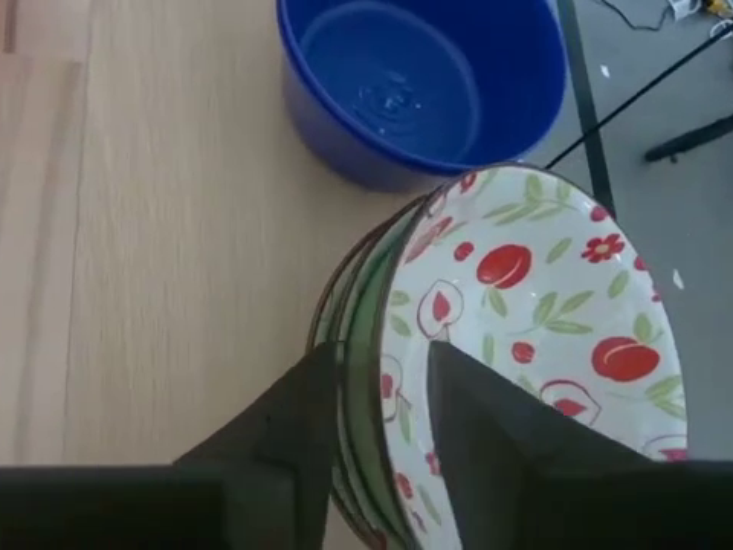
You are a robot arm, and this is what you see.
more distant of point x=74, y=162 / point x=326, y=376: point x=74, y=162
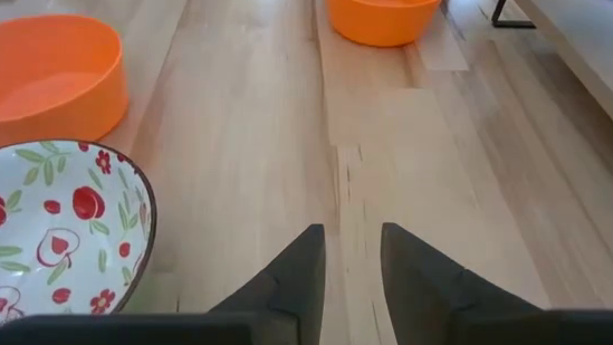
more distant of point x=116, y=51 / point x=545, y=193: point x=116, y=51
